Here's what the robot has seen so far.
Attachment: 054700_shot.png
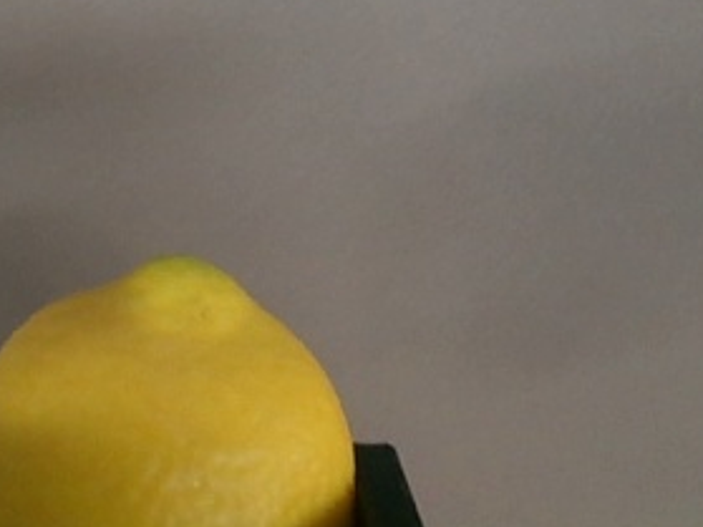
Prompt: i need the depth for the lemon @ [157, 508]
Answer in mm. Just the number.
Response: 137

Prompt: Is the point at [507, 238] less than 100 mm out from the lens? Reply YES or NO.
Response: NO

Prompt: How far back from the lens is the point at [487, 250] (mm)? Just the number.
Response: 299

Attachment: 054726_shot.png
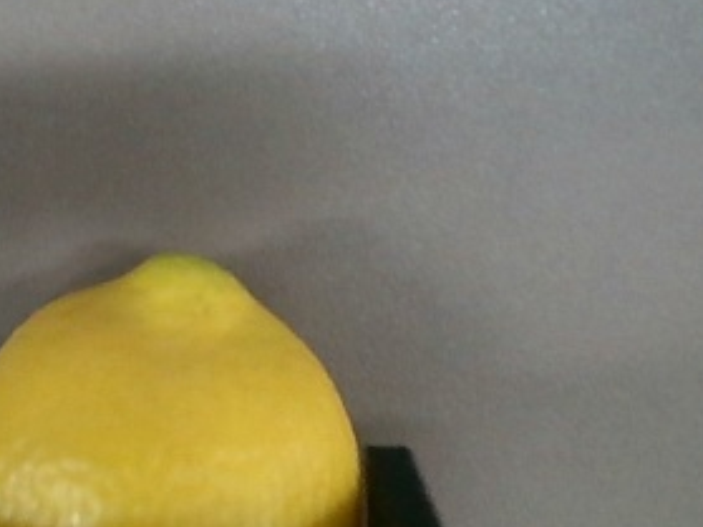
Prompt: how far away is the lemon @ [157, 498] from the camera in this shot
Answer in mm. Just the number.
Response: 135

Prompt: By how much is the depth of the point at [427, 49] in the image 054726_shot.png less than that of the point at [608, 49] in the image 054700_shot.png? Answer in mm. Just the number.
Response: 112

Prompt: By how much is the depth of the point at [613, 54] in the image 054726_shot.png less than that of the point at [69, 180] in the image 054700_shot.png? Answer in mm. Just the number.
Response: 95

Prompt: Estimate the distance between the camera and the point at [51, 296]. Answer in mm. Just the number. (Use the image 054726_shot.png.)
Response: 176

